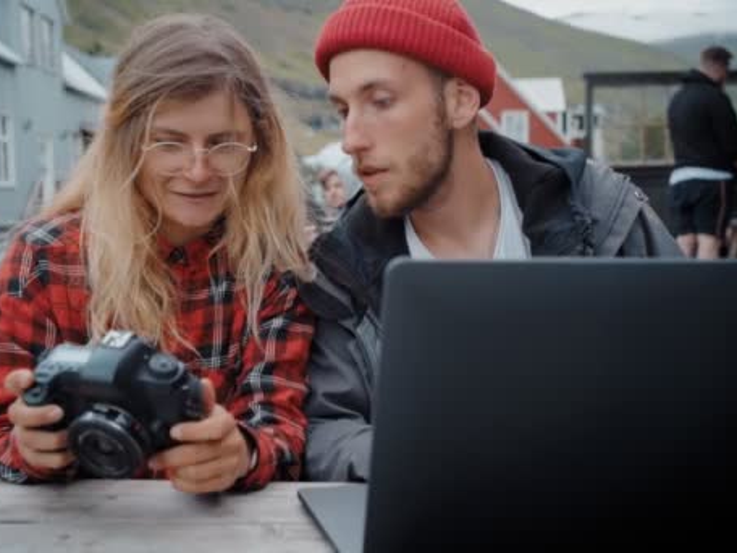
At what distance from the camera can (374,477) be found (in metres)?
0.73

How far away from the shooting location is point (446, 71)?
174 centimetres

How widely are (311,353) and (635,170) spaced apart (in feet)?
25.6

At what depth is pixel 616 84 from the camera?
9.15 metres

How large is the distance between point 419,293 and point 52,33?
9.15 m

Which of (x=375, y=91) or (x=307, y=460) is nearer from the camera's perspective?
(x=307, y=460)

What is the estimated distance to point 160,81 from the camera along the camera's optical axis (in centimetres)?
145

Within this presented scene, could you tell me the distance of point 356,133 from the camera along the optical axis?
1.61 meters

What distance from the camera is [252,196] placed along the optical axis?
1583 mm

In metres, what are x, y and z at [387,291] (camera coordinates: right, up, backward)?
(0.01, -0.01, -0.67)

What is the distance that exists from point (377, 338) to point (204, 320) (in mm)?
286

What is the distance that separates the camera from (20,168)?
6.37 m

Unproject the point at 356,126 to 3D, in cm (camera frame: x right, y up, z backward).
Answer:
(-2, 26, -162)

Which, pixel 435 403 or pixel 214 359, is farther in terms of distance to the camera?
pixel 214 359

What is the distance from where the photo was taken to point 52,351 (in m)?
0.94

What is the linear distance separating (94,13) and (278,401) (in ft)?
14.7

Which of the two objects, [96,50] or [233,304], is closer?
[233,304]

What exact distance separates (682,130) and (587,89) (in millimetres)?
3850

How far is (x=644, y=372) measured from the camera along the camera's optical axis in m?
0.73

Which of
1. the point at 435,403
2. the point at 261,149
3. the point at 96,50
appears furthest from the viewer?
the point at 96,50

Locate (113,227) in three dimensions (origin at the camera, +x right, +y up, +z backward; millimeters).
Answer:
(-405, 78, -1450)

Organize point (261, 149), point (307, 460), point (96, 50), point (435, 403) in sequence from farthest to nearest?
point (96, 50), point (261, 149), point (307, 460), point (435, 403)

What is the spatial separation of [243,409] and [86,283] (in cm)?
32
